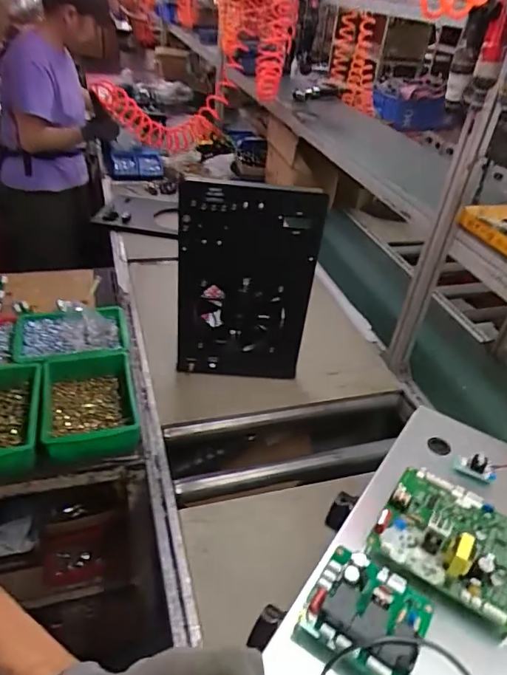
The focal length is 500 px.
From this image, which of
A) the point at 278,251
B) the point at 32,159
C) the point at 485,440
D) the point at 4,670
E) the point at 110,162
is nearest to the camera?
the point at 4,670

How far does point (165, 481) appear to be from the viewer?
0.947 meters

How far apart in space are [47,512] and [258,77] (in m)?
1.665

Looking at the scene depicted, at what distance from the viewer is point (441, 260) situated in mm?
1141

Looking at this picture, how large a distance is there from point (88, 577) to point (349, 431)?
0.717 m

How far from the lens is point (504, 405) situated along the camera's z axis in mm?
1318

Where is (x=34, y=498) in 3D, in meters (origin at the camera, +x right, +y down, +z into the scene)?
(-0.566, 0.415, 1.278)

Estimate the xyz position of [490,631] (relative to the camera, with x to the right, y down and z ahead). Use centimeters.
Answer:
(22.2, 27.6, 46.5)

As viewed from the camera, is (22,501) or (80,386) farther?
(22,501)

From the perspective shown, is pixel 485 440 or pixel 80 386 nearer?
pixel 485 440

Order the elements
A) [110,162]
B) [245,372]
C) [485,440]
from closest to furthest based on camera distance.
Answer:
[485,440] → [245,372] → [110,162]

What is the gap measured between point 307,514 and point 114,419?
42.9 centimetres

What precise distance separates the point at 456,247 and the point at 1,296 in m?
1.118

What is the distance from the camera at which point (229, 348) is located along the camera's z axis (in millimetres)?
1167

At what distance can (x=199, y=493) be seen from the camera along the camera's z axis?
3.237 feet

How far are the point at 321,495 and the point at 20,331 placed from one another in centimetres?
76.5

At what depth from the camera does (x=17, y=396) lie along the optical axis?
1.025m

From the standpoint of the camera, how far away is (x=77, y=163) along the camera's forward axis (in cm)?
176.5

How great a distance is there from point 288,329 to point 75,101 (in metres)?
1.127

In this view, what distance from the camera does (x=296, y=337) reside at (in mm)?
1142

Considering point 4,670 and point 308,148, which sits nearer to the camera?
point 4,670

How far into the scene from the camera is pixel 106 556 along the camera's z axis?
118.2cm

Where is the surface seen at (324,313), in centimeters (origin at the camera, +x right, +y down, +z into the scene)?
(20.1, -6.8, 139.7)
